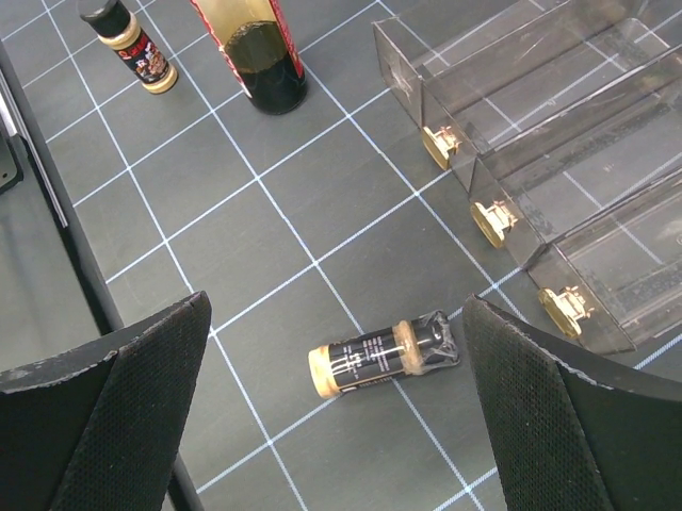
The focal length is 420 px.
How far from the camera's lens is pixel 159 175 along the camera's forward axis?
1.418 ft

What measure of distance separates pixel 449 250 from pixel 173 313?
0.267 m

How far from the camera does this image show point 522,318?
32.0 centimetres

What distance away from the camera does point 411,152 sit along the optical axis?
38.3cm

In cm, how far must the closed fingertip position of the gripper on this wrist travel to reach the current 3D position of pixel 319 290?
21.1

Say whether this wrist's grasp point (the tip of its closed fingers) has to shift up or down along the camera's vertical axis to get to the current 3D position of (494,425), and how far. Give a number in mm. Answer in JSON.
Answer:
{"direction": "down", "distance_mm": 31}

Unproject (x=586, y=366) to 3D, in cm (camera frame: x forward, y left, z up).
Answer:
(8.4, -5.0, -2.3)

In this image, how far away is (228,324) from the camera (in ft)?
1.198

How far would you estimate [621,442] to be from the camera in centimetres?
6.6

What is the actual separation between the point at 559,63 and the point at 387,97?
0.530 feet

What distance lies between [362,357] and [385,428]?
63 mm

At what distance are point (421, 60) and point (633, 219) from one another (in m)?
0.242

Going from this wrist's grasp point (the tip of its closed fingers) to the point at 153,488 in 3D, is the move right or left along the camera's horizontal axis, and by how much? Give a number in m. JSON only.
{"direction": "left", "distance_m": 0.046}

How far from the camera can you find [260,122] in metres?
0.428

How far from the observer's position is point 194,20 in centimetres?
49.5

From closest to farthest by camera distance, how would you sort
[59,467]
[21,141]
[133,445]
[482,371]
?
1. [59,467]
2. [133,445]
3. [482,371]
4. [21,141]

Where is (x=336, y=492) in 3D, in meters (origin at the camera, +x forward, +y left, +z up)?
(0.307, 0.005, -0.176)

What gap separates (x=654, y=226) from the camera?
1.055 ft

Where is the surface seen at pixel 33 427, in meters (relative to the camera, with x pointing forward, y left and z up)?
(0.065, 0.049, -0.027)

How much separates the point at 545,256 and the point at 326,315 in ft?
0.569

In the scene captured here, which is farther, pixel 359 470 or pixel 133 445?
pixel 359 470

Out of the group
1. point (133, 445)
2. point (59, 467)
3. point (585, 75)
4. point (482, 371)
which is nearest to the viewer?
point (59, 467)

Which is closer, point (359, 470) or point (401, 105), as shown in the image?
point (359, 470)

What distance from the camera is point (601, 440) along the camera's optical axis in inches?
2.81

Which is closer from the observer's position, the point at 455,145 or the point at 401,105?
the point at 455,145

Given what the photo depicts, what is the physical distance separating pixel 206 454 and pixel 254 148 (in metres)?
0.282

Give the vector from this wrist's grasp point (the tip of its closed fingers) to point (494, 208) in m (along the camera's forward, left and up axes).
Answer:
(0.160, -0.116, 0.053)
